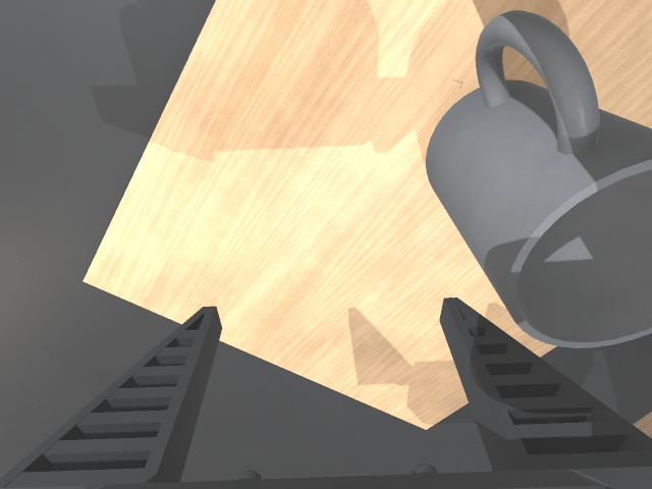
point <432, 448> or the mug at <540, 179> in front - the mug at <540, 179>
viewer distance to point <291, 474> - 39.4 centimeters
distance to point <424, 363> minus distance to point <508, 178> - 17.1 centimeters
point <255, 115> z distance from camera - 18.2 centimeters
